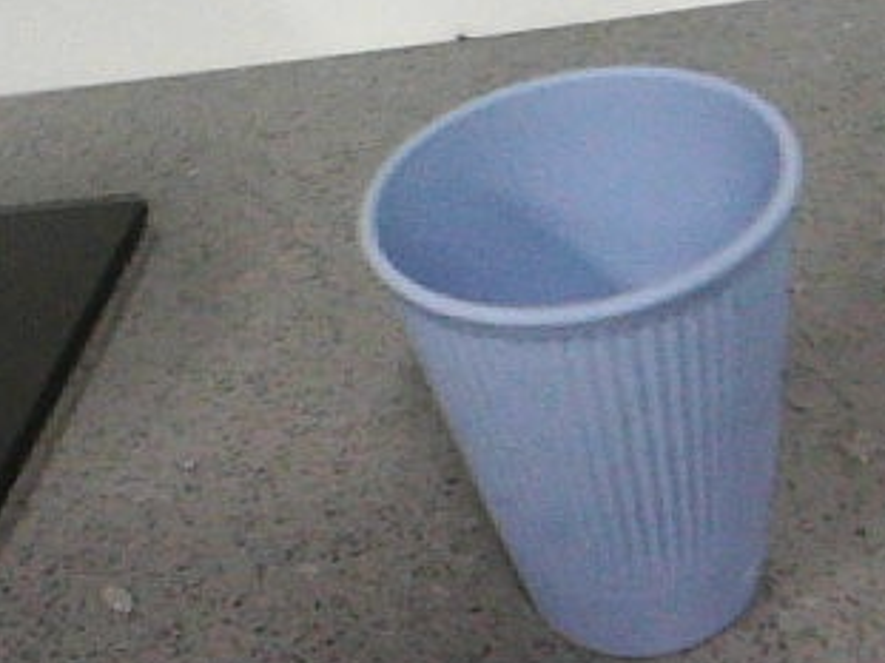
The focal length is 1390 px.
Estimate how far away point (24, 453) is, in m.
0.403
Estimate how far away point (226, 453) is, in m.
0.391
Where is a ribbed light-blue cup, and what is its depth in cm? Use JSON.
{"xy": [581, 237], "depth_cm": 30.7}
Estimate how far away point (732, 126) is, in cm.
27.1
